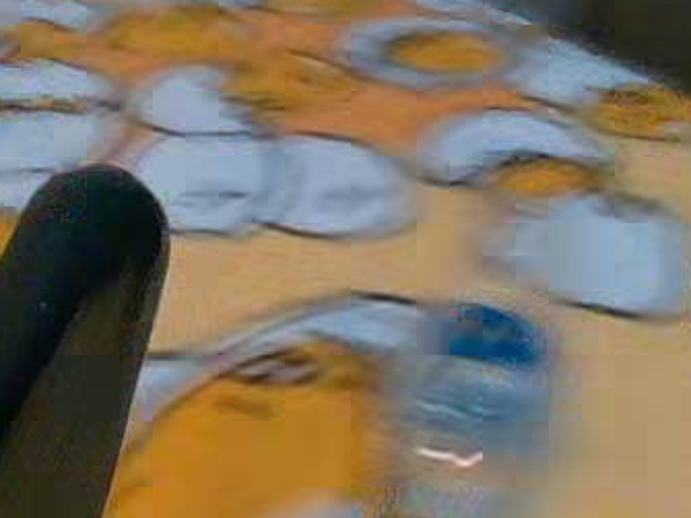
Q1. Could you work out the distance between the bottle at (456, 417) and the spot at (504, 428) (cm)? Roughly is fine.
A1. 2 centimeters

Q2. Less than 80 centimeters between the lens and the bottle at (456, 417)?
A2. yes

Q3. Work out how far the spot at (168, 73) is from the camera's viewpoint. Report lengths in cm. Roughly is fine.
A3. 71 centimeters

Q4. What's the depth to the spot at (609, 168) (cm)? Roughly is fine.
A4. 58 centimeters

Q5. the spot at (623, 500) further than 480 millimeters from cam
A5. no

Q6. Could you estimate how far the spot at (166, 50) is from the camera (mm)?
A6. 758 millimeters

